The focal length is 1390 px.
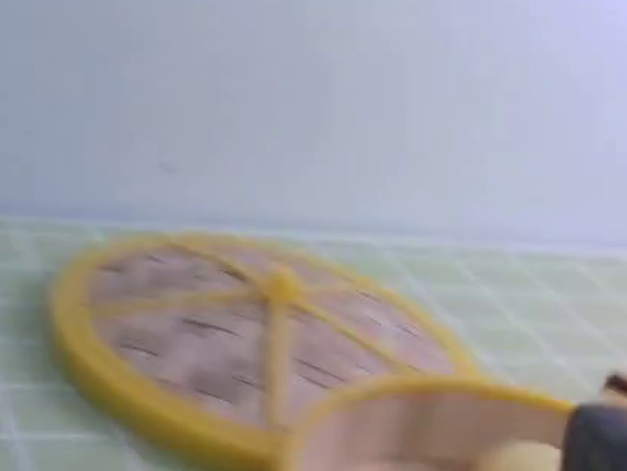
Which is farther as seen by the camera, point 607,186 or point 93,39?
point 607,186

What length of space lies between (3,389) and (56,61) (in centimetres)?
21.4

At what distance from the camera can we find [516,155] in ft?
3.075

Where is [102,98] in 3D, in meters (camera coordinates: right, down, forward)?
(-0.120, -0.078, 0.788)

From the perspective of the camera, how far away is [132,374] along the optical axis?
2.081ft

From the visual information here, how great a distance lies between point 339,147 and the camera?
0.876 metres

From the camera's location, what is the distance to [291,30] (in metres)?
0.817

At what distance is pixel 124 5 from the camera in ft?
2.504

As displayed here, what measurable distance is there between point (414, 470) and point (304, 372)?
76 millimetres

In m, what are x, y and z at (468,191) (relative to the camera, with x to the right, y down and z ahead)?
(0.101, -0.029, 0.937)

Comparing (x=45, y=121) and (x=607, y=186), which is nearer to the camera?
(x=45, y=121)

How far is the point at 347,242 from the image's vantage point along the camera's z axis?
896 mm

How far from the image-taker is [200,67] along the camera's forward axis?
0.804 m

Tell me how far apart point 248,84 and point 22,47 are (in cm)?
14.3

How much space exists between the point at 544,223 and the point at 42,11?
39.8 centimetres

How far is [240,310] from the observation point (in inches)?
27.28

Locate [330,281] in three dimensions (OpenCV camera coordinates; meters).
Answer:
(0.009, 0.025, 0.765)

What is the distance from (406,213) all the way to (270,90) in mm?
143

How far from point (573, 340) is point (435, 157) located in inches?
5.69

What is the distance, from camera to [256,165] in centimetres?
85.7
